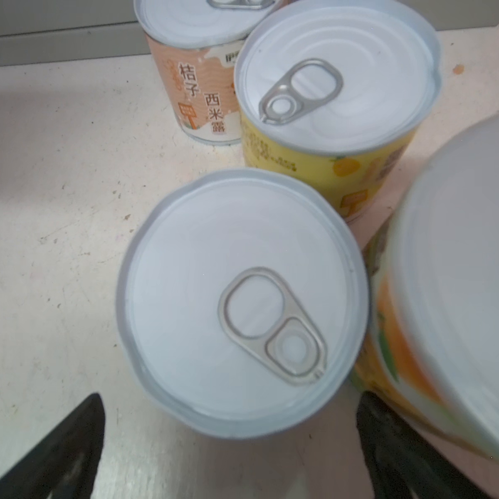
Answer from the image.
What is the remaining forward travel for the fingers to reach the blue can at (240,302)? Roughly 0.6 centimeters.
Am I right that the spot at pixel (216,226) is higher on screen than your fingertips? Yes.
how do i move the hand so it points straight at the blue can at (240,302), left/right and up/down Just 0.5 centimeters to the right and 3.6 centimeters up.
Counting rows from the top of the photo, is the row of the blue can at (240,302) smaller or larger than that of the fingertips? The row number is smaller for the blue can at (240,302).
